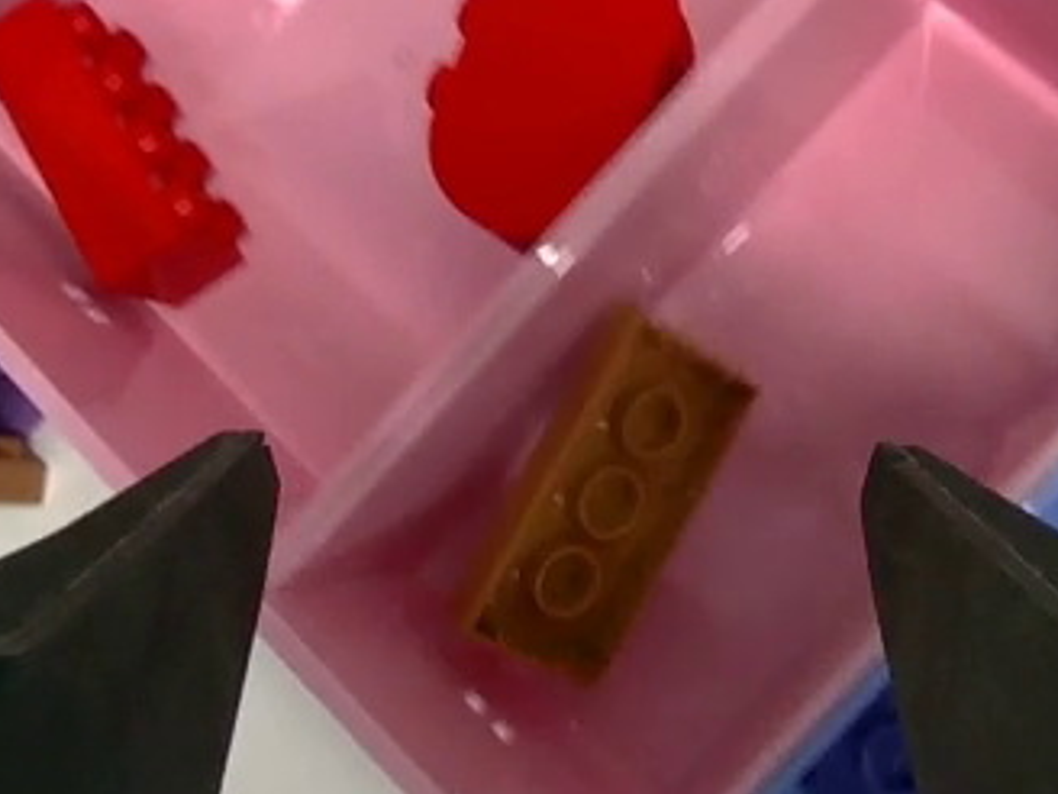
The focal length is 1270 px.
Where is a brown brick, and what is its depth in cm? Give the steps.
Pixel: (608, 485)
Endpoints: (519, 654), (690, 343)
Size in the image = sqrt((690 - 519)**2 + (654 - 343)**2) = 355 px
Physical size ~ 6.9 cm
Distance = focal length * physical size / size in the image = 1270 * 6.9 / 355 = 24.7 cm
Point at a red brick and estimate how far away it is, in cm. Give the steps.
Pixel: (108, 143)
Endpoints: (22, 0), (194, 296)
Size in the image = sqrt((194 - 22)**2 + (296 - 0)**2) = 342 px
Physical size ~ 7.0 cm
Distance = focal length * physical size / size in the image = 1270 * 7.0 / 342 = 26.0 cm
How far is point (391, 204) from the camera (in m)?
0.273
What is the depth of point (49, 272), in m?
0.250
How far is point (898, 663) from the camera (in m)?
0.134
